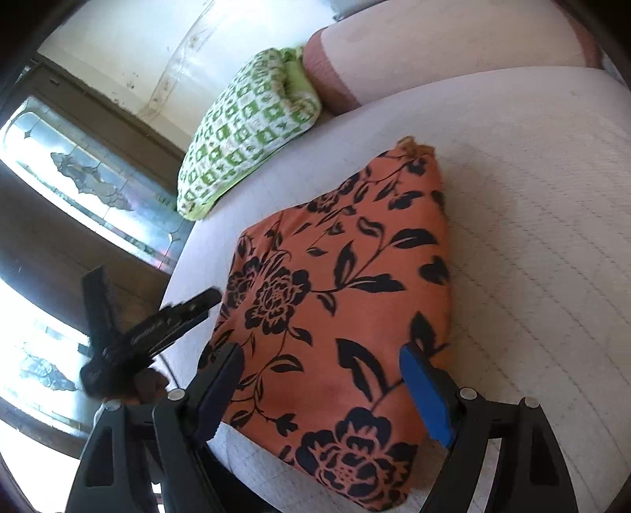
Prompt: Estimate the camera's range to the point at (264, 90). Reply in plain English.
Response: The distance between the lens and the point at (264, 90) is 42.1 centimetres.

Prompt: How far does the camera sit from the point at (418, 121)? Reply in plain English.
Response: The distance between the lens and the point at (418, 121) is 32.1 centimetres.

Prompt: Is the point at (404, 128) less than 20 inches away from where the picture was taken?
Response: yes

